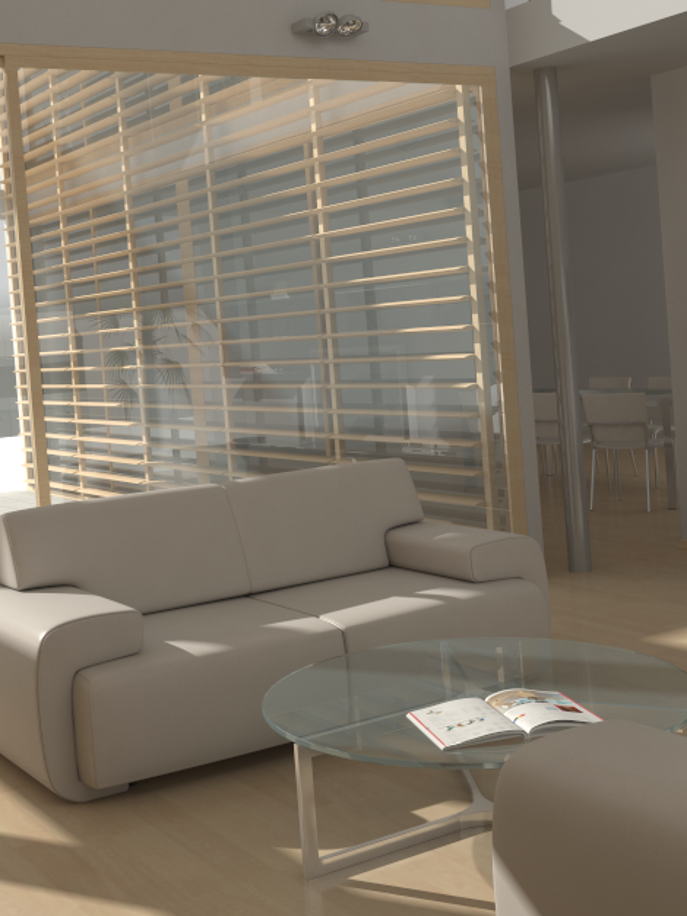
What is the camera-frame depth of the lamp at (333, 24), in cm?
614.4
